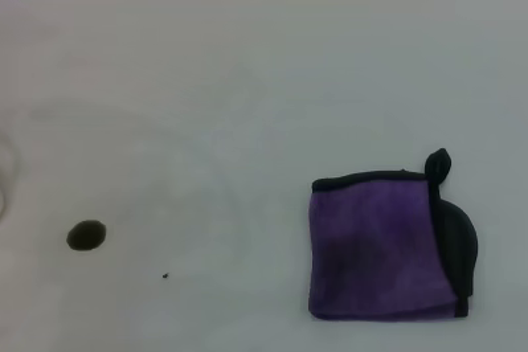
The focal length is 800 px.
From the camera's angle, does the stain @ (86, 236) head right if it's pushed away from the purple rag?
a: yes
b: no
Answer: b
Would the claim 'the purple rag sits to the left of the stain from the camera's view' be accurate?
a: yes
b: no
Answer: b
